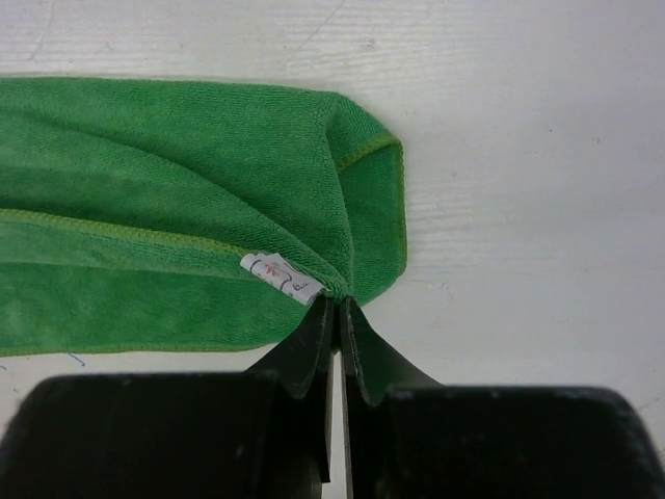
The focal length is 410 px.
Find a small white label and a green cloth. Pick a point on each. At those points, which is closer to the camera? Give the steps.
Small white label: at (273, 269), depth ≈ 15.9 cm
Green cloth: at (141, 186), depth ≈ 20.4 cm
Compare the depths: 15.9 < 20.4
Closer: small white label
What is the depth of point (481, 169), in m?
0.216
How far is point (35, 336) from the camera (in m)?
0.246
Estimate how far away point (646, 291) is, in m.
0.241
